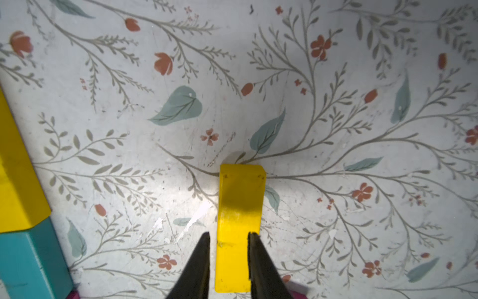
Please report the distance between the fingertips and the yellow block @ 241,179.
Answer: 3.4 centimeters.
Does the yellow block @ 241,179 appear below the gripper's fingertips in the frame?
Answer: No.
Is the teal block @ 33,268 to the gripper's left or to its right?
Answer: My answer: left.
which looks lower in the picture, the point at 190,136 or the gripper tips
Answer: In the picture, the gripper tips appear lower than the point at 190,136.
